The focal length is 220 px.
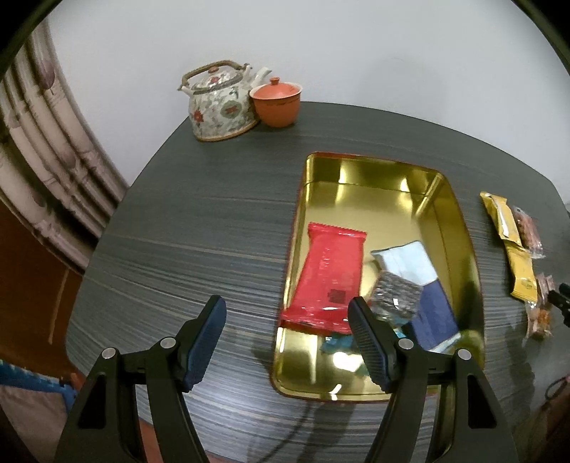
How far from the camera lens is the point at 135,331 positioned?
0.19 meters

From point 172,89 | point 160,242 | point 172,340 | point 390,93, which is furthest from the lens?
point 172,89

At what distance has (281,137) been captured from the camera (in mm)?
342

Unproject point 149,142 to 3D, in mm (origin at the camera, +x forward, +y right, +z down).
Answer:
(571, -453, -324)

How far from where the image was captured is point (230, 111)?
31.4 cm

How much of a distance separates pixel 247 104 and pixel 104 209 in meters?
0.78

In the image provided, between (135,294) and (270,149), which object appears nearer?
(135,294)

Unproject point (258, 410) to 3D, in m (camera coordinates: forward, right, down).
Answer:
(0.147, -0.023, 0.147)

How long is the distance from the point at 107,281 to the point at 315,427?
0.981 ft

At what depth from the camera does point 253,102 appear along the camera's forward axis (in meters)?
0.33

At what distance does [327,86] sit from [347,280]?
1.371ft

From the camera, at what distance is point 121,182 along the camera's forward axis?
73.8 cm

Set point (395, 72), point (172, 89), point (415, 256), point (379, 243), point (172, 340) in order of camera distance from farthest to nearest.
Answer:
1. point (172, 89)
2. point (395, 72)
3. point (379, 243)
4. point (415, 256)
5. point (172, 340)

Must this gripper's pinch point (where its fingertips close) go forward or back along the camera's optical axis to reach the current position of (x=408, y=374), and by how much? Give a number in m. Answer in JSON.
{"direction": "back", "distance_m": 0.076}

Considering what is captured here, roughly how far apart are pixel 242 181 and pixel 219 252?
4.34 inches

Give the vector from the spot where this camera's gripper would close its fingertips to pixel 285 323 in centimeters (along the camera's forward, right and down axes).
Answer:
(5.2, 0.1, 3.8)

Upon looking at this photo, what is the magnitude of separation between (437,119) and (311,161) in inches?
15.82

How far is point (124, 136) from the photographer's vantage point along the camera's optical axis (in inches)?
21.39

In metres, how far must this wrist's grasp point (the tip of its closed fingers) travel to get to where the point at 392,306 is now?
0.07

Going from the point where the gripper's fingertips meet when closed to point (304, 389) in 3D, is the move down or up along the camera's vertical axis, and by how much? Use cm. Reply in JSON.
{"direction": "down", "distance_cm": 9.1}

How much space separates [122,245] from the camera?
0.25 m

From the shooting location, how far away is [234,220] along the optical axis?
10.05 inches

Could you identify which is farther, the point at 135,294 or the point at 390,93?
the point at 390,93

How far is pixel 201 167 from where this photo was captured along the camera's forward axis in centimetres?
31.6

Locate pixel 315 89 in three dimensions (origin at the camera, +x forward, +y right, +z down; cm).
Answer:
(39.3, 6.4, -32.9)

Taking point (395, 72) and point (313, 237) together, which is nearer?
point (313, 237)

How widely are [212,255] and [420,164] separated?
339 mm
